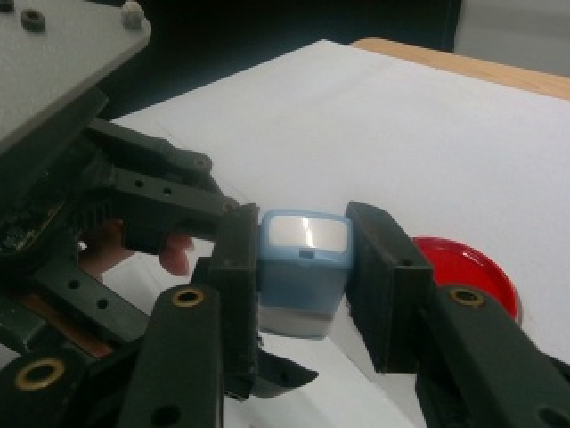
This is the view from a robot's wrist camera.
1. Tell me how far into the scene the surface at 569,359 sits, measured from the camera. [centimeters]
It's roughly 18.6 cm from the lens.
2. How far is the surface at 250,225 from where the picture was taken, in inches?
About 3.6 in.
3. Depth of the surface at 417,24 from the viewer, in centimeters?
Estimated at 133.5 cm.
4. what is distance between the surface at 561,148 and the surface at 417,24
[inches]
Around 47.6 in.
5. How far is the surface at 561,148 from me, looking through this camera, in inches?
Roughly 12.2 in from the viewpoint.
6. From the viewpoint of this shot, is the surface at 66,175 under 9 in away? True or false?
True.
